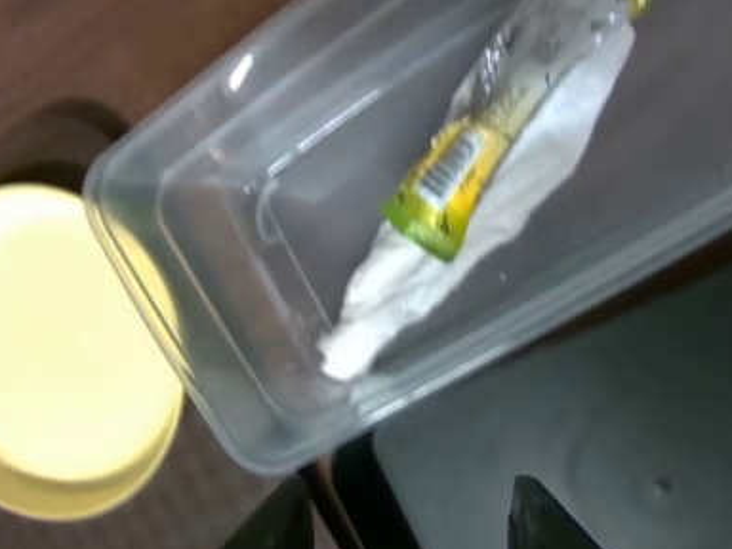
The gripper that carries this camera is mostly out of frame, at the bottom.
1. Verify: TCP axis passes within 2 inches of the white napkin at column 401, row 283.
yes
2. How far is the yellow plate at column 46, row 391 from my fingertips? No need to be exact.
13 inches from the fingertips.
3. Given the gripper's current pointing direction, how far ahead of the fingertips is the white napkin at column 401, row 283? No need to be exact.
Roughly 8 inches.
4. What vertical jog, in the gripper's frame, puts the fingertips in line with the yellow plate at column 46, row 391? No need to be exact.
You'd move 5 inches down.
